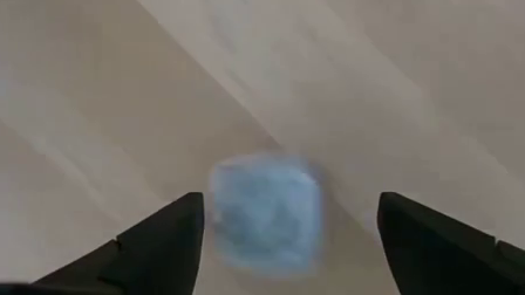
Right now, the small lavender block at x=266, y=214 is 0.9 inches from the gripper tips.
